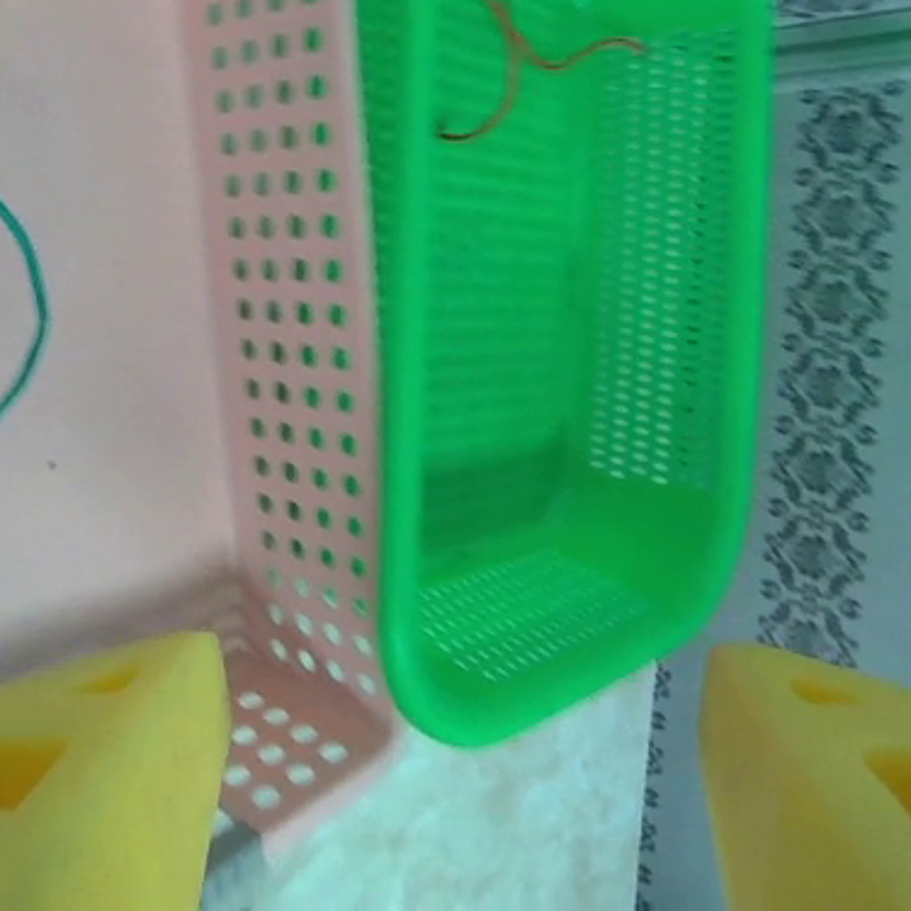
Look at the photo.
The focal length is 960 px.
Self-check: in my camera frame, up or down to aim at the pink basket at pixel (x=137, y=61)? up
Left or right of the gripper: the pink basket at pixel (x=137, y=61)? left
